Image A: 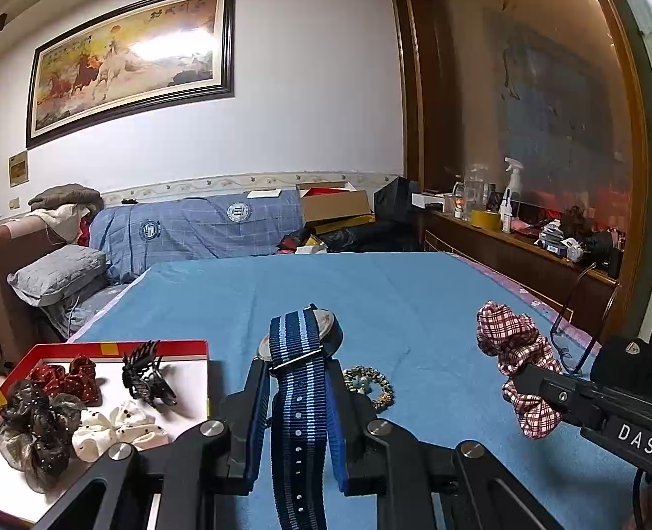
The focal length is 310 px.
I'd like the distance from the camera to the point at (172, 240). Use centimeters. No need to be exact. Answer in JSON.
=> {"value_cm": 164}
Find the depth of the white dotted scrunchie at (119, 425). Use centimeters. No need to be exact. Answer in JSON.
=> {"value_cm": 18}
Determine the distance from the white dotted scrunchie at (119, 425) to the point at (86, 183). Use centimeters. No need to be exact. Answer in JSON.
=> {"value_cm": 235}
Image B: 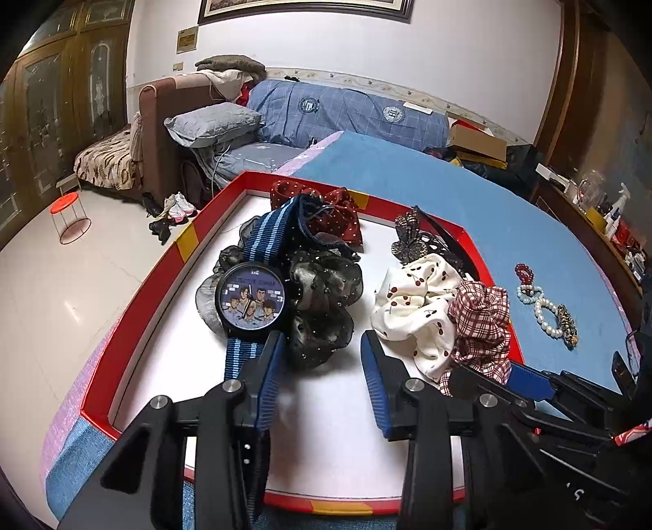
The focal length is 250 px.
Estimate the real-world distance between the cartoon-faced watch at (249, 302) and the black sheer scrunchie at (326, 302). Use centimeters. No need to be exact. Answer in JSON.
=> {"value_cm": 4}
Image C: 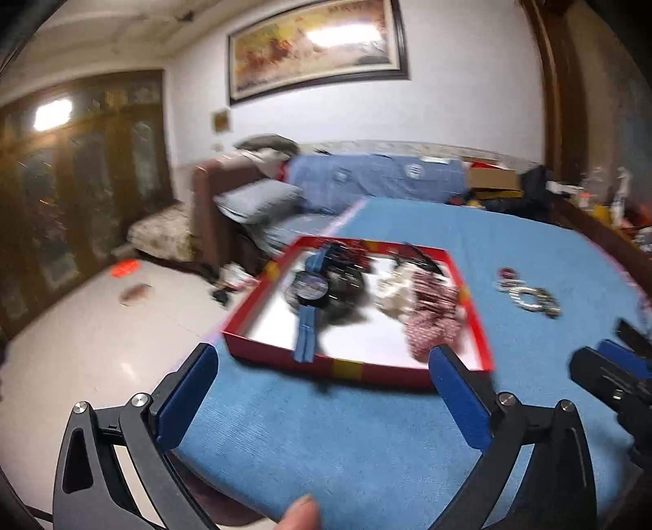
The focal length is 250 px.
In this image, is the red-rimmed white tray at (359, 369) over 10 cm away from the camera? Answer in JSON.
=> {"value": true}
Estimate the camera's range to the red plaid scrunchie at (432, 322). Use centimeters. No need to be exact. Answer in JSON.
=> {"value_cm": 24}
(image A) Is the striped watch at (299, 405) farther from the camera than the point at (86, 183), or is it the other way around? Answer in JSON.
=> {"value": "point at (86, 183)"}
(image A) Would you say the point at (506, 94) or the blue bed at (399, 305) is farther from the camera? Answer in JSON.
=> {"value": "point at (506, 94)"}
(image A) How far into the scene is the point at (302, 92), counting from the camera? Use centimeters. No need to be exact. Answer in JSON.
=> {"value_cm": 177}
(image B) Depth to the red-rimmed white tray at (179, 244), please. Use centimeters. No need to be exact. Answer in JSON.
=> {"value_cm": 16}
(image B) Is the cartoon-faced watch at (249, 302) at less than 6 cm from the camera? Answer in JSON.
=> {"value": false}
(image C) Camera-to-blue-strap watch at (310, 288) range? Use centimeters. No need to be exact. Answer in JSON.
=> {"value_cm": 29}
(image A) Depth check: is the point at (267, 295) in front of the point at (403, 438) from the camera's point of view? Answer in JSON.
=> {"value": false}
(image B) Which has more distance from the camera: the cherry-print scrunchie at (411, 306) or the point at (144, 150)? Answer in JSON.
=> {"value": "point at (144, 150)"}
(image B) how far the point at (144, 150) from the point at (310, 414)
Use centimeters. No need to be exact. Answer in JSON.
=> {"value_cm": 175}
